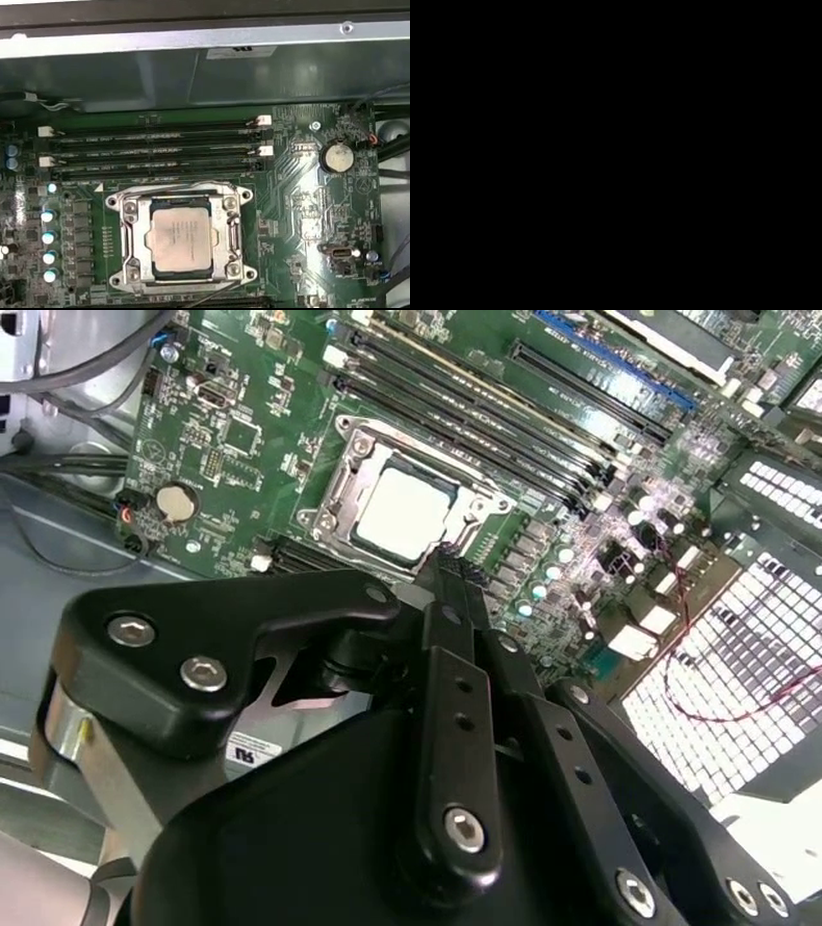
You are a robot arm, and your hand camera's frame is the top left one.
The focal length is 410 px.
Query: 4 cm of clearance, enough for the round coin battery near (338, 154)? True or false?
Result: True.
